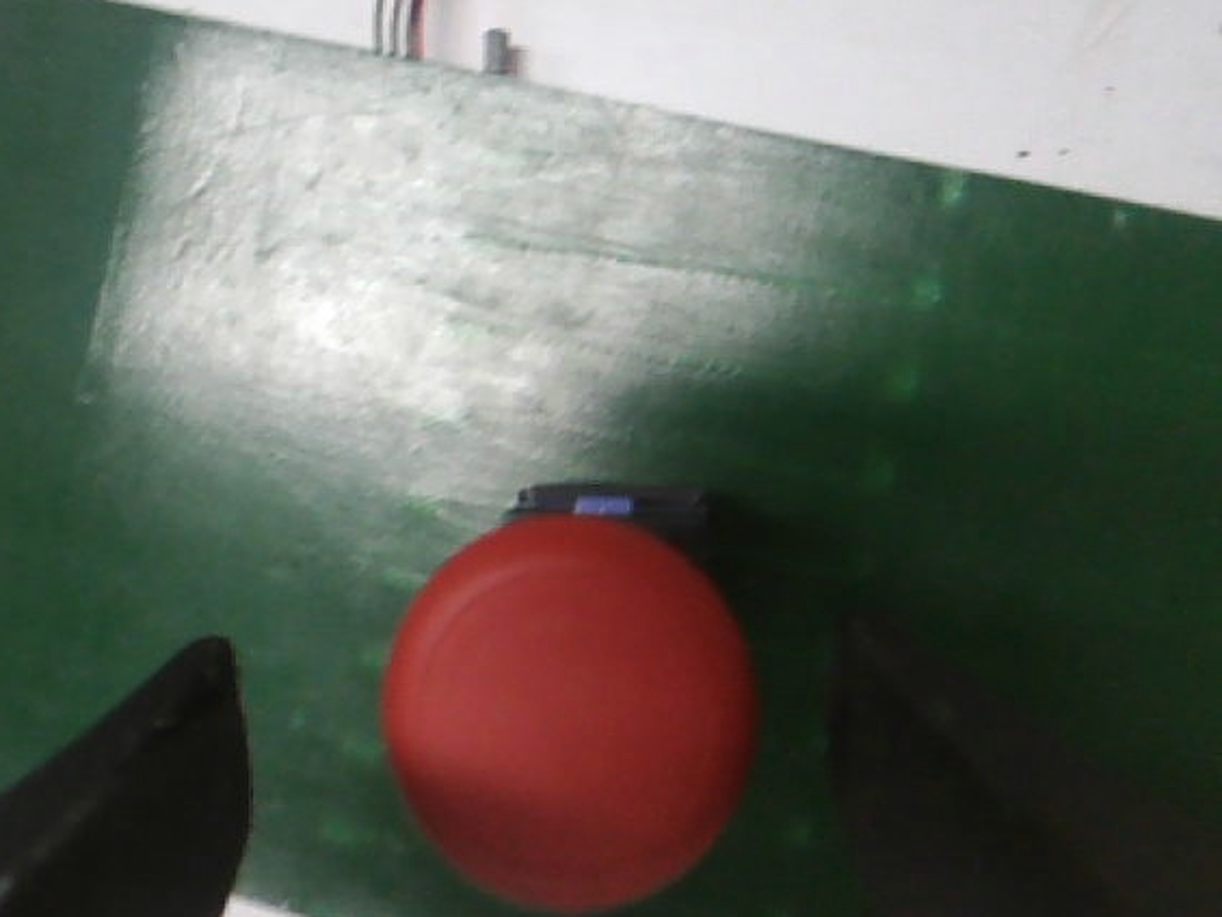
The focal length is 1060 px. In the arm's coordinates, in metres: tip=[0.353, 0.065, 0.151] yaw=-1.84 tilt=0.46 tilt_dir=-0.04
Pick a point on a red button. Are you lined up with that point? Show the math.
Red button: pixel (569, 688)
Spot straight below the gripper: (550, 708)
Gap right in the image ≈ 0.004 m
Gap up in the image ≈ 0.004 m
Image right, in the arm's axes = (cos(yaw), sin(yaw)) = (cos(-1.84), sin(-1.84)) = (-0.266, -0.964)
Image up, in the arm's axes = (-sin(yaw), cos(yaw)) = (0.964, -0.266)
Move = gap right × image right + gap up × image up = 0.004 × (-0.266, -0.964) + 0.004 × (0.964, -0.266) = (0.003, -0.005) m
New position = tip + move = (0.353, 0.065) + (0.003, -0.005) = (0.356, 0.060) m
Length of the move = √(0.003² + (-0.005)²) = 0.006 m
Lined up (within 0.02 m)? 0.006 < 0.02, so yes
